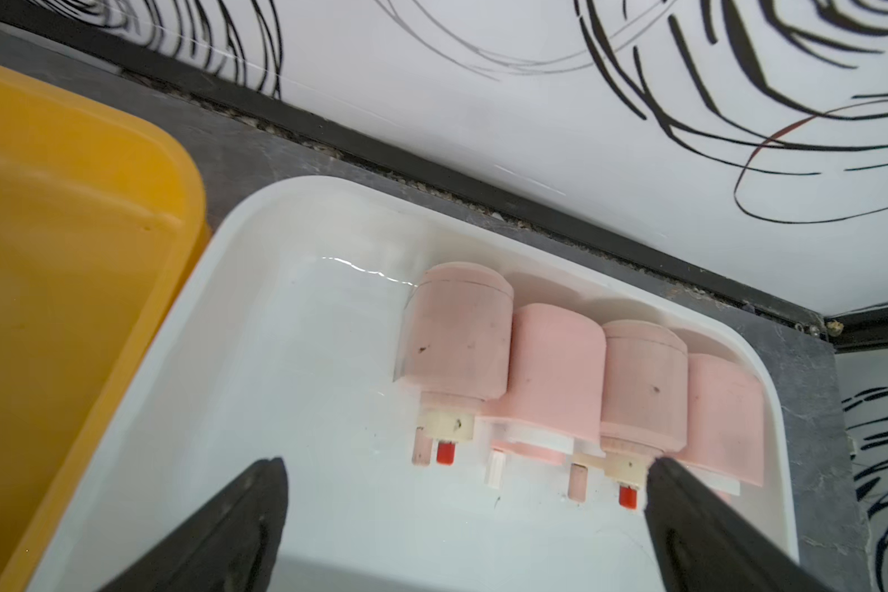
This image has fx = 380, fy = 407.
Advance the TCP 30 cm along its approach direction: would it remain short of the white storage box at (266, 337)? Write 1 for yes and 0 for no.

0

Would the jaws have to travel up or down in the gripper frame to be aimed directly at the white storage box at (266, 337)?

down

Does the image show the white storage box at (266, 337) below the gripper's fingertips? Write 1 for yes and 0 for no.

0

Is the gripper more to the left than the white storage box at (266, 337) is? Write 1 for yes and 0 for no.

0

